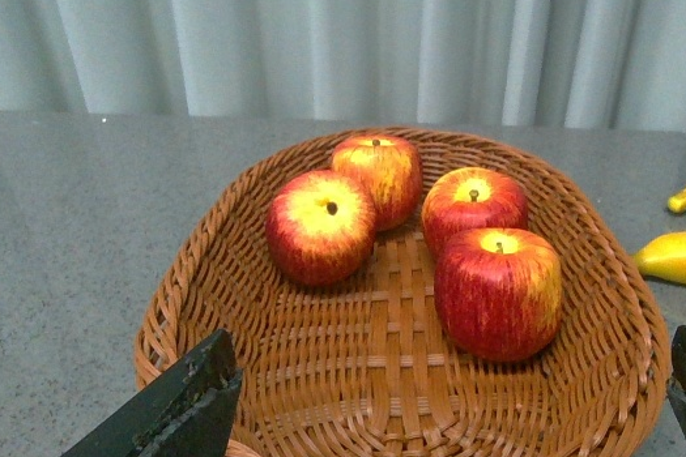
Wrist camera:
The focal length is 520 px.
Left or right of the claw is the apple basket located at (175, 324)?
Left.

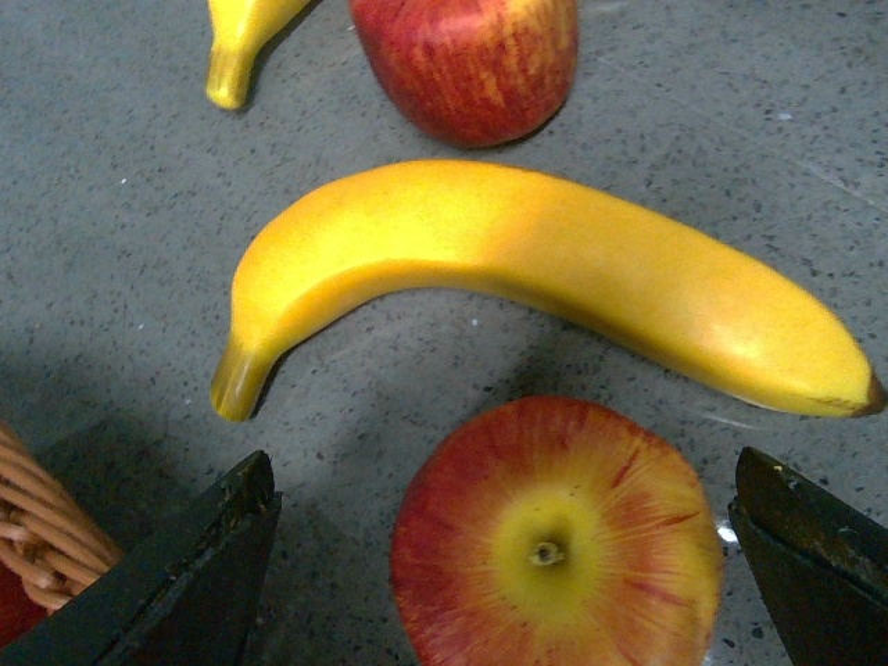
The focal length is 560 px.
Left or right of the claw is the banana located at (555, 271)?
Right.

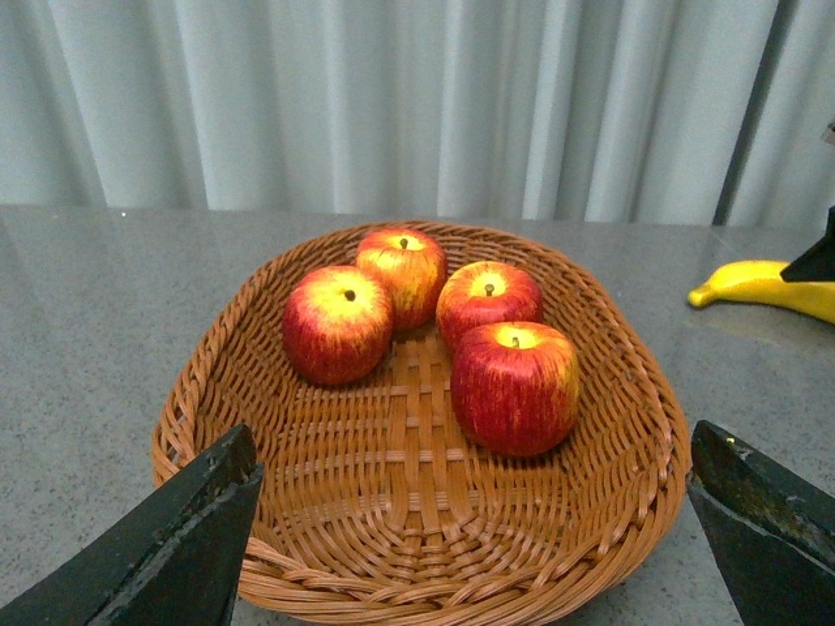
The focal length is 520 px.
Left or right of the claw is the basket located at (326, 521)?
Left.

